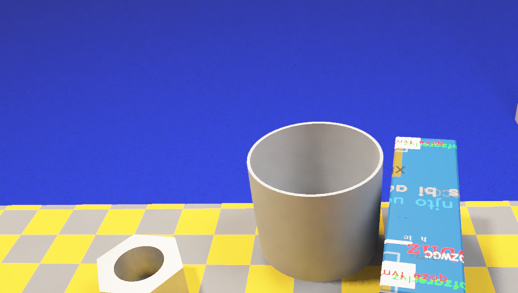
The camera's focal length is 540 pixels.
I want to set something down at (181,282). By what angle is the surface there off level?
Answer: 90°
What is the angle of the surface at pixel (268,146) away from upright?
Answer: 0°
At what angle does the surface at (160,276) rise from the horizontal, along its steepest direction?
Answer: 0°
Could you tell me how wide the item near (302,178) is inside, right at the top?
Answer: 0.062 m
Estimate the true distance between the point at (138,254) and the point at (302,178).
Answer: 0.099 m
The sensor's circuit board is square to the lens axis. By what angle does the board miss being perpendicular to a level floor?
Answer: 32°
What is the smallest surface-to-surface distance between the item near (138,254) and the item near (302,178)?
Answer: 0.041 m
